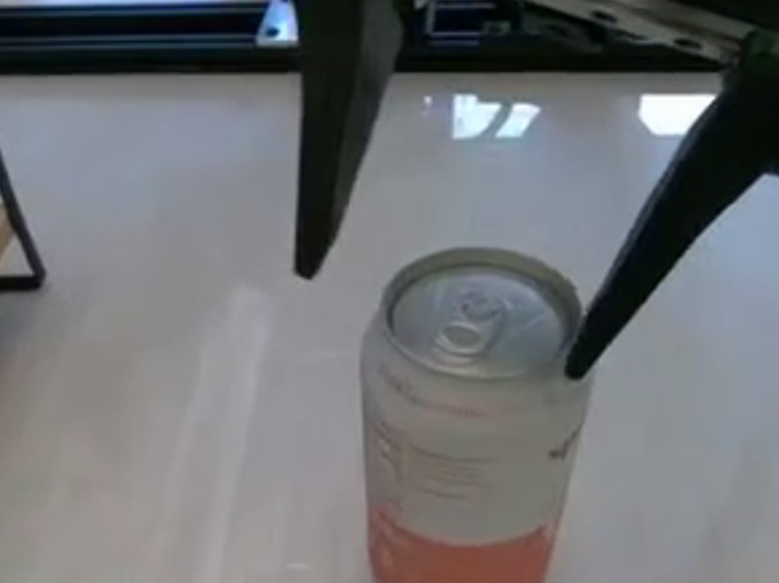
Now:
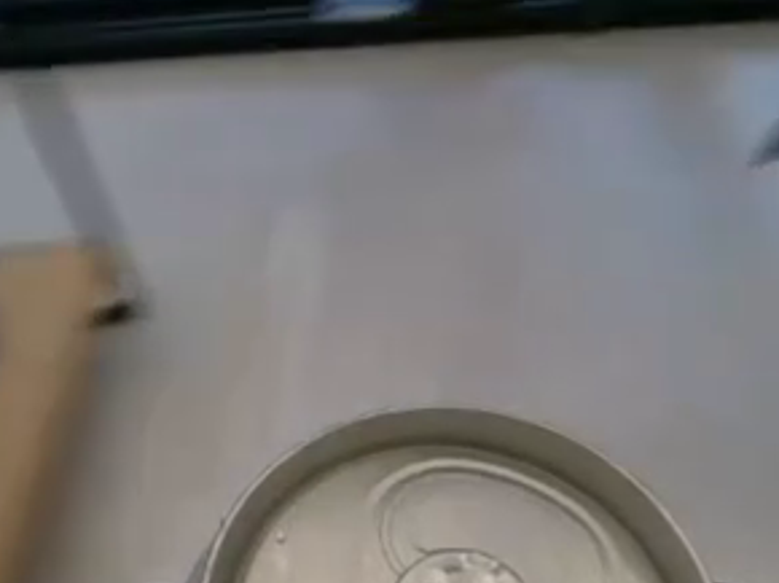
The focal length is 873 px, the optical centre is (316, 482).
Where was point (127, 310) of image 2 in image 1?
[22, 282]
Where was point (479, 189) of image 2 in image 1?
[379, 192]
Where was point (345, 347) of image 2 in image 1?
[239, 318]
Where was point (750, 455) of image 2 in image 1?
[617, 420]
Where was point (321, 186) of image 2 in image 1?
[230, 184]
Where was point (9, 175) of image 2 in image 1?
out of view
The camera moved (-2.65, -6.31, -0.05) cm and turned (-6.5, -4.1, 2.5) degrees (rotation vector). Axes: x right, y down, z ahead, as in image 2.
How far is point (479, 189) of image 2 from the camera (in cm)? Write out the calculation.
In image 1: (379, 192)
Lens distortion: small
With the camera's turn undone = (379, 192) rotated by (6.5, 4.1, -2.5) degrees = (431, 70)
Parallax in y = 70 - 189 = -119 px
Pixels from centre = 70 - 482 = -412 px
Depth = (focal length * move down - pixels from centre * move ahead) / parallax = (873 * (-6.31) - (-412) * (-0.05)) / (-119) = (-5508.63 - 20.6) / (-119) = -5529.23 / (-119) = 46.5 cm
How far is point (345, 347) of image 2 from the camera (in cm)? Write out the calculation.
In image 1: (239, 318)
Lens distortion: small
With the camera's turn undone = (239, 318) rotated by (6.5, 4.1, -2.5) degrees = (291, 216)
Parallax in y = 216 - 347 = -131 px
Pixels from centre = 216 - 482 = -266 px
Depth = (focal length * move down - pixels from centre * move ahead) / parallax = (873 * (-6.31) - (-266) * (-0.05)) / (-131) = (-5508.63 - 13.3) / (-131) = -5521.93 / (-131) = 42.2 cm
